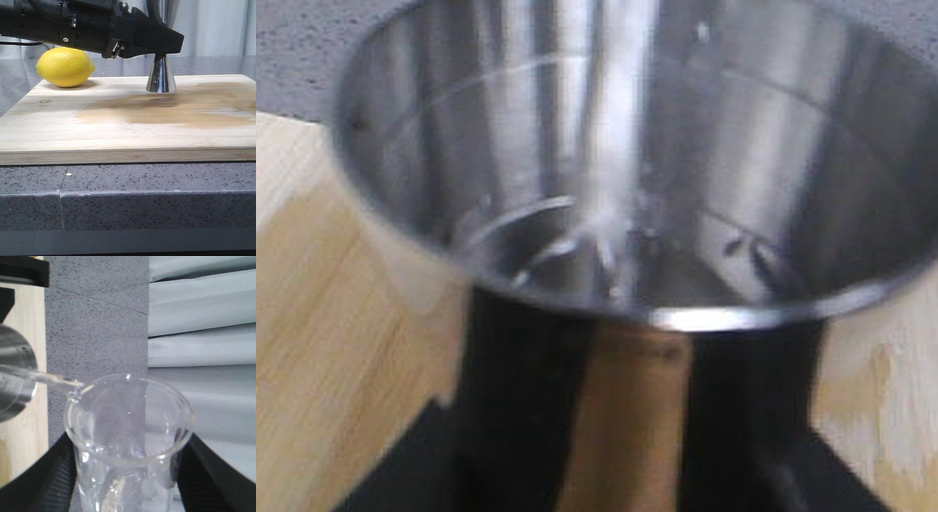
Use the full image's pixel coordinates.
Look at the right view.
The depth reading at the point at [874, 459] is 0.23 m.
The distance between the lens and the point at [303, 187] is 0.28 m.
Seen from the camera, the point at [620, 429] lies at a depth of 0.07 m.
